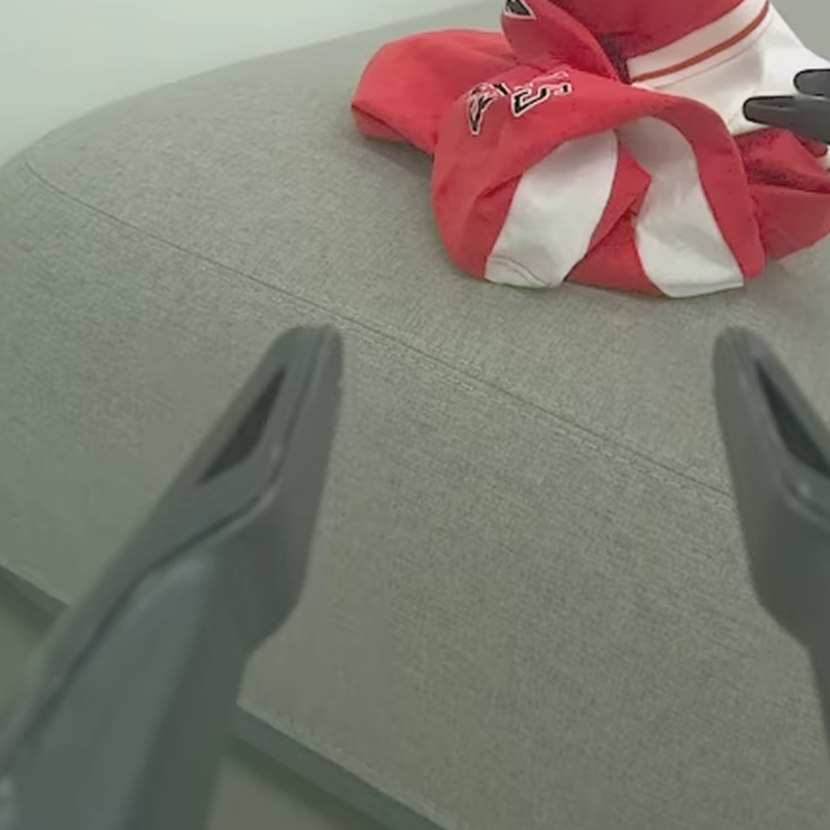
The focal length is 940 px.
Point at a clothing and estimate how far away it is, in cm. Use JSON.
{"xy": [610, 148], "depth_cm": 39.4}
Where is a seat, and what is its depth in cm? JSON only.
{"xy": [206, 185], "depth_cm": 44.6}
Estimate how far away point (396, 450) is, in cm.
38.7
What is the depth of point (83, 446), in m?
0.45
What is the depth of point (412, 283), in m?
0.41
